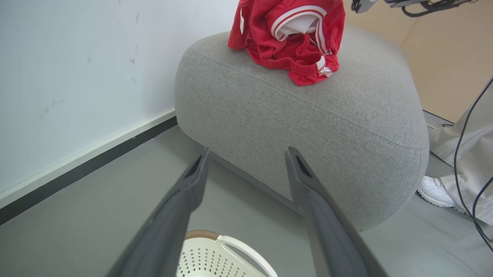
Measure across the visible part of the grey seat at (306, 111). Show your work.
Physical span: about 50.9 cm
Edge pixels: (178, 66), (428, 154)
Span in the image = sqrt((428 - 178)^2 + (154 - 66)^2) = 265 px
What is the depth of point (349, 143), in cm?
30.7
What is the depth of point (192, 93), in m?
0.41
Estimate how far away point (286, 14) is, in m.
0.29
